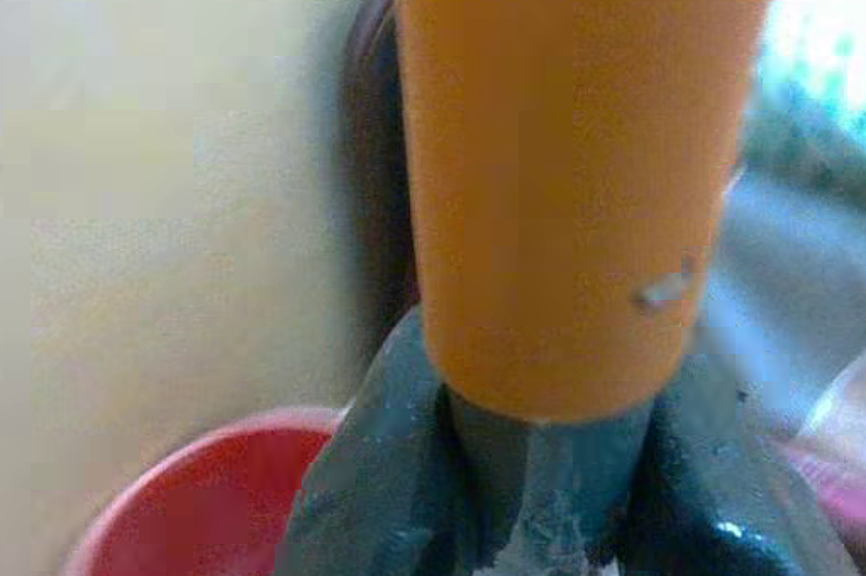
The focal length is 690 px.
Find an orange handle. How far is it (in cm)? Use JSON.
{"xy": [578, 29], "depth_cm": 4.7}
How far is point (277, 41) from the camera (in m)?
0.539
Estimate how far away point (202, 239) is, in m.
0.557
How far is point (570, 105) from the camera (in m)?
0.050
